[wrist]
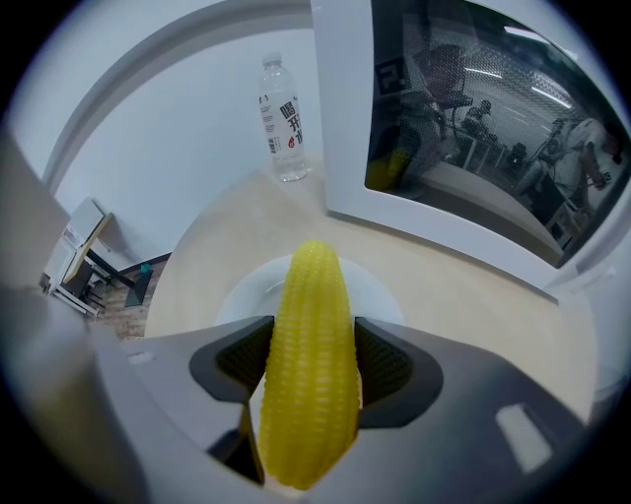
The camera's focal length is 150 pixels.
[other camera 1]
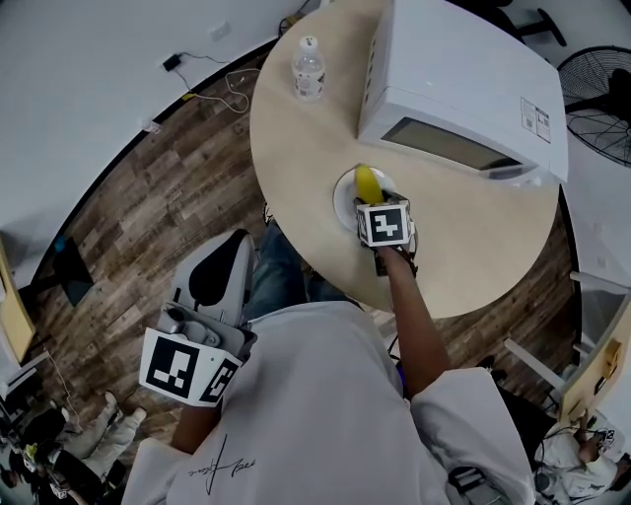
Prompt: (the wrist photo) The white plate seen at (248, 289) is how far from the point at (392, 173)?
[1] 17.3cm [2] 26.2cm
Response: [1]

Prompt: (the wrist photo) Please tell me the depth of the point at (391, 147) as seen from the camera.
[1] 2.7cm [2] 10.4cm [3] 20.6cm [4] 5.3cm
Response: [2]

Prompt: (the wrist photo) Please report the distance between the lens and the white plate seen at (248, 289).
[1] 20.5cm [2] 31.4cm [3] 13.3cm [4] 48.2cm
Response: [3]

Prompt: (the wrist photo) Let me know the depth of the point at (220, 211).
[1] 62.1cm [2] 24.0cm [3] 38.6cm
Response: [2]

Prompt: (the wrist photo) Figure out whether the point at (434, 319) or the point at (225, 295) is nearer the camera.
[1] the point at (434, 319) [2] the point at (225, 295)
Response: [1]

